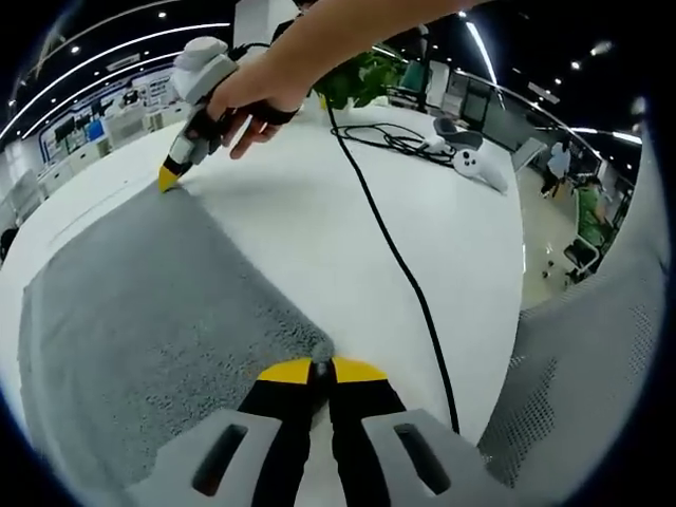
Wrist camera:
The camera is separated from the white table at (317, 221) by 22cm.
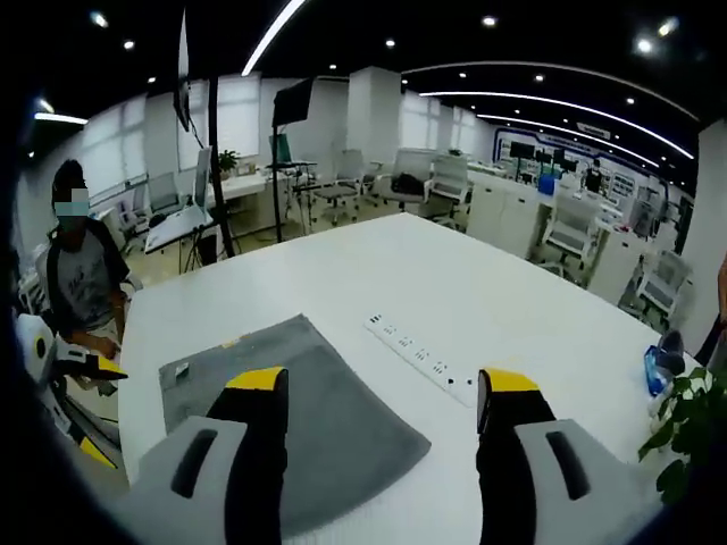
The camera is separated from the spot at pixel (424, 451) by 25cm.
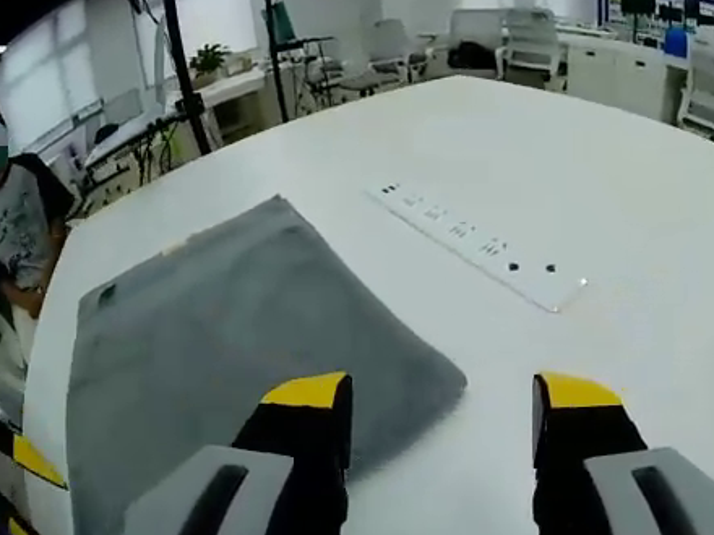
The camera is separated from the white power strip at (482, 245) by 31cm.
